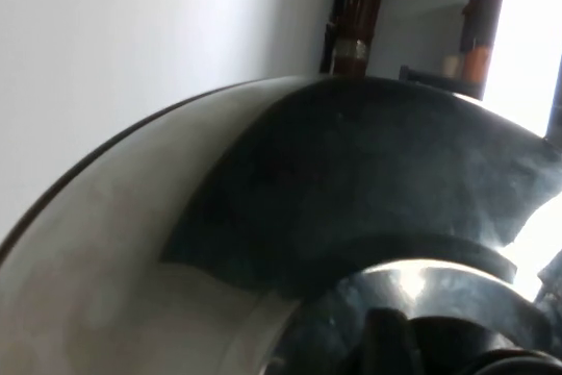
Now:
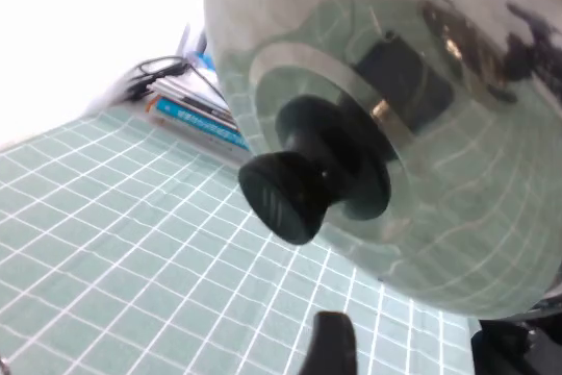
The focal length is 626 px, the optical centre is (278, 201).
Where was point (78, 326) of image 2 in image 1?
out of view
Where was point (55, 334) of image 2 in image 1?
out of view
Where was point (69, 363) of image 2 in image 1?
out of view
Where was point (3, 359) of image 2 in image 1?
out of view
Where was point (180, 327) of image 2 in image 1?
out of view
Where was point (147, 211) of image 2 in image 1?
out of view
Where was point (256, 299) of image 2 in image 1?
out of view
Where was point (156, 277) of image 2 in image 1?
out of view
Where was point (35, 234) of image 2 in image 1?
out of view
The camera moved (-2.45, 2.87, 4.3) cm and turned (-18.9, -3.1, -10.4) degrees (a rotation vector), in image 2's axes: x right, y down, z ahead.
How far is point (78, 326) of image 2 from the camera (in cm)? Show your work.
In image 1: out of view, so can't triangulate
Estimated depth ≈ 53.7 cm
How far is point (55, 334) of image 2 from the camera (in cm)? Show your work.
In image 1: out of view, so can't triangulate
Estimated depth ≈ 51.8 cm
